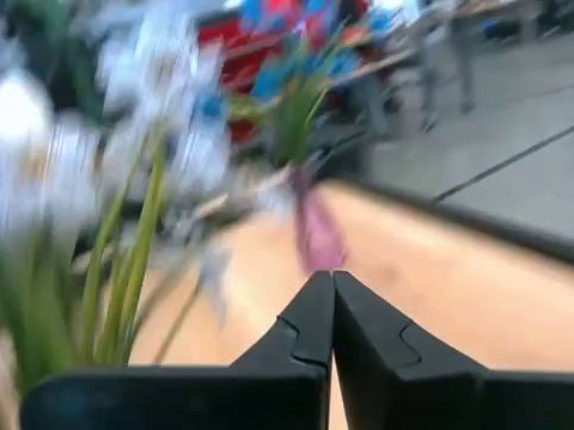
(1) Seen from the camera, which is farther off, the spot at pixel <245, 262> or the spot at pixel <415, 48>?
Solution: the spot at pixel <415, 48>
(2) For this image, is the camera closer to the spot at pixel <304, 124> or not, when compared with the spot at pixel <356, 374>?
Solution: no
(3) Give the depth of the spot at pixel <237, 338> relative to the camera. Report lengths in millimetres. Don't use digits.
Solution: four hundred fifty millimetres
